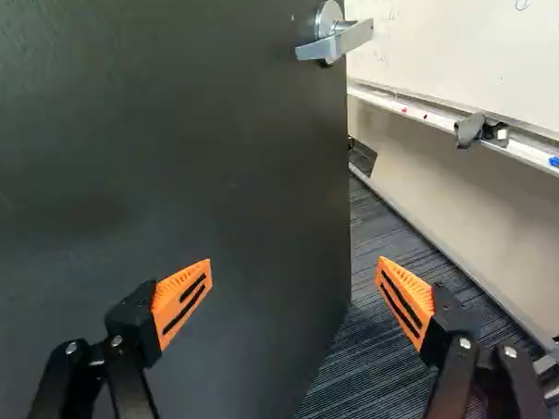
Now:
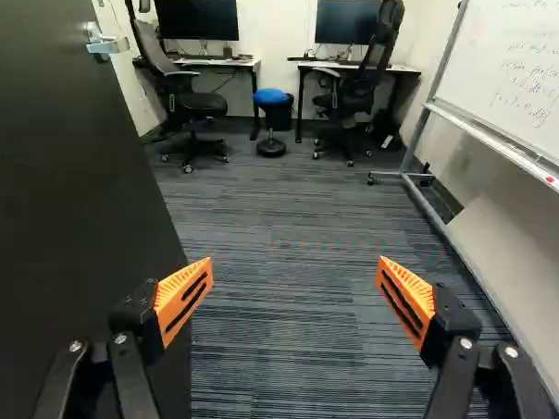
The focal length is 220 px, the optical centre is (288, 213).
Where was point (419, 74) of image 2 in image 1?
hidden
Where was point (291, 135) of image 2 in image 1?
hidden
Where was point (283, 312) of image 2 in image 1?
hidden
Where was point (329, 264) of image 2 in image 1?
hidden
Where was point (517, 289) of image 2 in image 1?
[431, 208]
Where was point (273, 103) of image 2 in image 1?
hidden
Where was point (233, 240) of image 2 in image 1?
hidden
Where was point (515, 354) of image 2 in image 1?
on the gripper
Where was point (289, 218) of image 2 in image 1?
hidden
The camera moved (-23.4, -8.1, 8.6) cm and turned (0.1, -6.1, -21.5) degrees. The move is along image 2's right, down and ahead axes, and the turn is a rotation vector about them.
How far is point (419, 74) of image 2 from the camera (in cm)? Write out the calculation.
Same point in image 1: hidden, so can't triangulate
Depth ≈ 222.2 cm
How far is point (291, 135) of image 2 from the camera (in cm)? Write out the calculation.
Same point in image 1: hidden, so can't triangulate
Depth ≈ 287.7 cm
